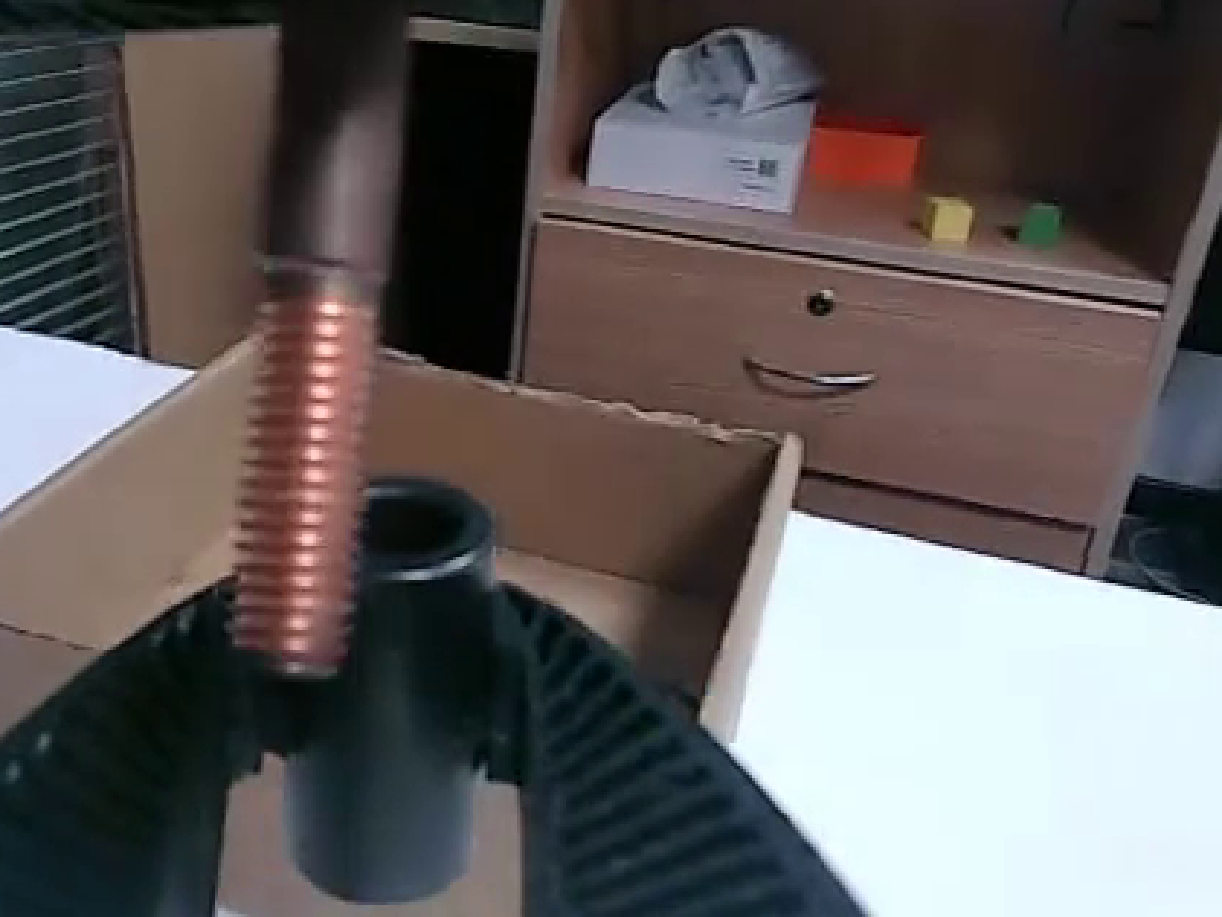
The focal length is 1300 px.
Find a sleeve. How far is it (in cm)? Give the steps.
Location: (399, 767)
Edges: (354, 903), (444, 483)
Size in pixels = √((444 − 354)² + (903 − 483)²) = 430 px
True size ≈ 4.3 cm
Distance = focal length × true size ÷ size in pixels = 1300 × 4.3 ÷ 430 = 13.0 cm
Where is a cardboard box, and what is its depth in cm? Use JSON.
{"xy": [27, 596], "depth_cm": 27.6}
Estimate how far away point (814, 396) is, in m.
1.109
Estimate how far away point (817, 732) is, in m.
0.306
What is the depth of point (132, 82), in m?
1.097
